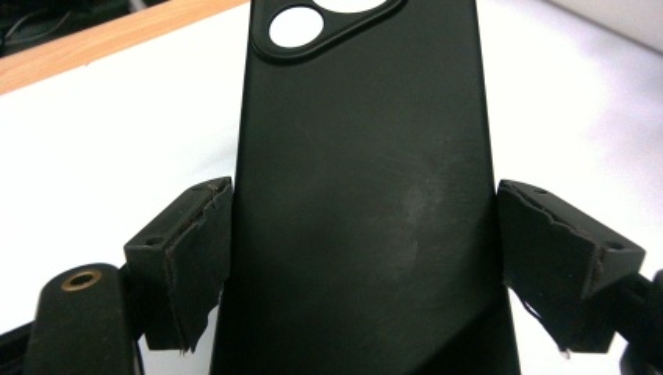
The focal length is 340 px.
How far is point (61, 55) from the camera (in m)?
0.32
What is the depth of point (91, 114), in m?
0.25
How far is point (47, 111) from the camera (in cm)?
25.1
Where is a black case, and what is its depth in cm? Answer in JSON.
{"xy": [365, 292], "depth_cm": 8.9}
